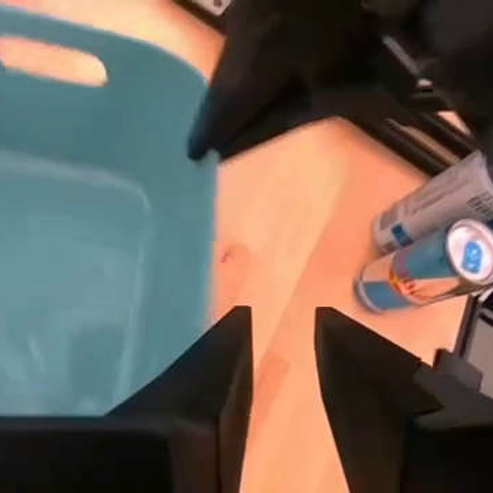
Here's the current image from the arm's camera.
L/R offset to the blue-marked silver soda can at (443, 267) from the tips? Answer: Right: 0.137 m
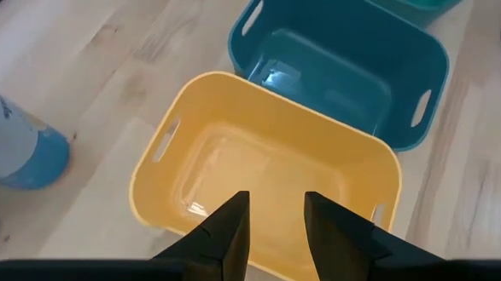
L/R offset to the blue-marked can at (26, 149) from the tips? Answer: Left: 0.192 m
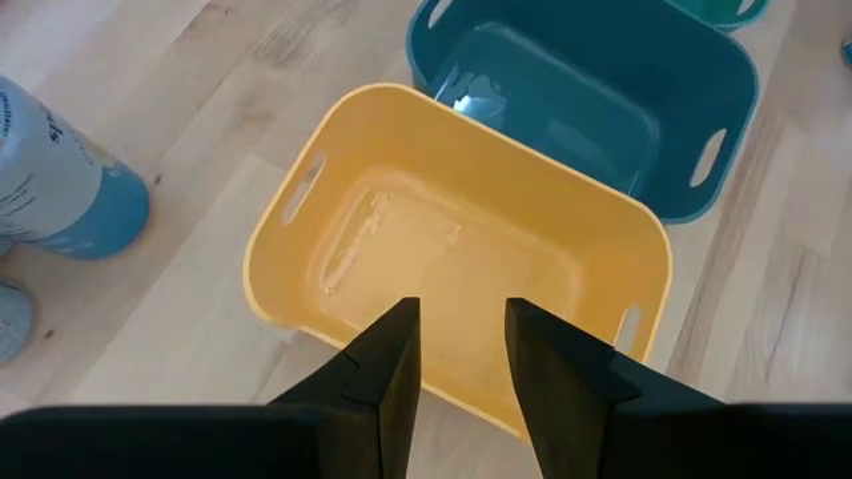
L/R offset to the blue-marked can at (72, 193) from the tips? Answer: Left: 0.184 m
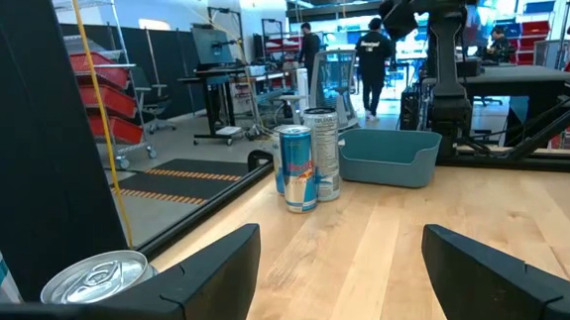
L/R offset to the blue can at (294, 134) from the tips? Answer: Left: 0.051 m
